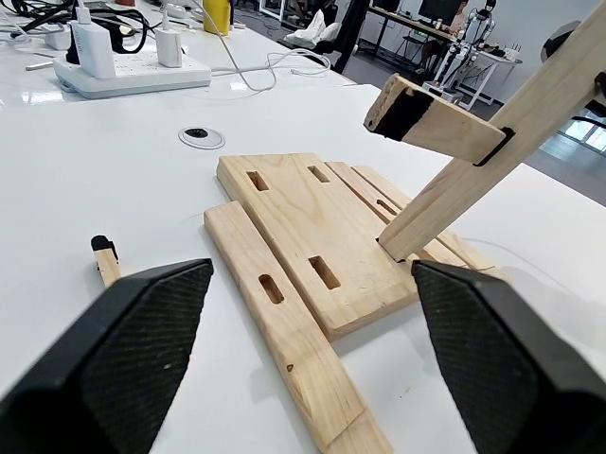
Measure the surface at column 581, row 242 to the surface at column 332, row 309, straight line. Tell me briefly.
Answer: They're about 49.3 cm apart.
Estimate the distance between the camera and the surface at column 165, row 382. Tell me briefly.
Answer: Estimated at 7.1 cm.
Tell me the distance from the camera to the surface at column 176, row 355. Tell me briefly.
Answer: Depth: 7.6 cm.
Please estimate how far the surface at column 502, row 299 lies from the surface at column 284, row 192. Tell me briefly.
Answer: About 26.4 cm, straight-line.
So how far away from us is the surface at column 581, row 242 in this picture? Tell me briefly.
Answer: It's about 46.2 cm away.
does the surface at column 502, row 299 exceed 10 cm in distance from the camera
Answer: No.
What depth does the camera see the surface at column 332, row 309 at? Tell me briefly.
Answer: Its depth is about 21.5 cm.
